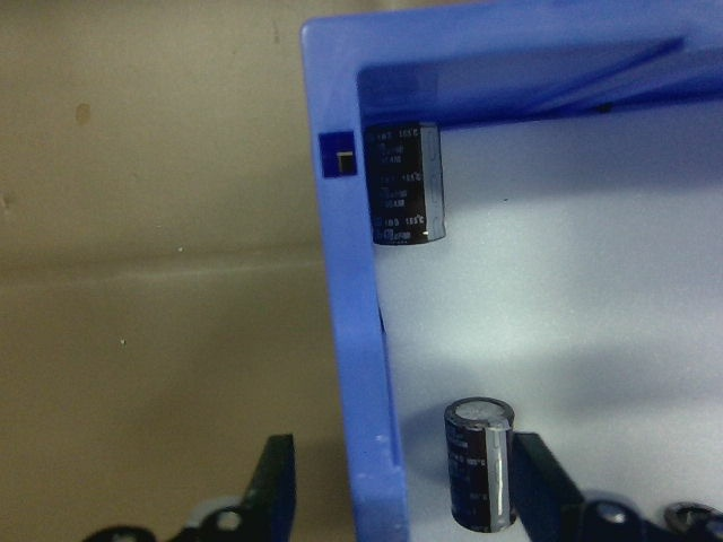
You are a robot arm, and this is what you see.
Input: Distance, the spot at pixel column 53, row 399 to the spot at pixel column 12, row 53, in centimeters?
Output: They're about 17 centimeters apart.
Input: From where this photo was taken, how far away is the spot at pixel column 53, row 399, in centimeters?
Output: Approximately 27 centimeters.
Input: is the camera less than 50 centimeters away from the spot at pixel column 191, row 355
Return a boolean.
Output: true
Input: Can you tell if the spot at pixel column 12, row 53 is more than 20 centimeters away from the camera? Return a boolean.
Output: true
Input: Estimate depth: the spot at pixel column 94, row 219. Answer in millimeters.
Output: Close to 256 millimeters.
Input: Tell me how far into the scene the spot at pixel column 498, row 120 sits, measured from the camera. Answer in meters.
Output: Approximately 0.22 meters.
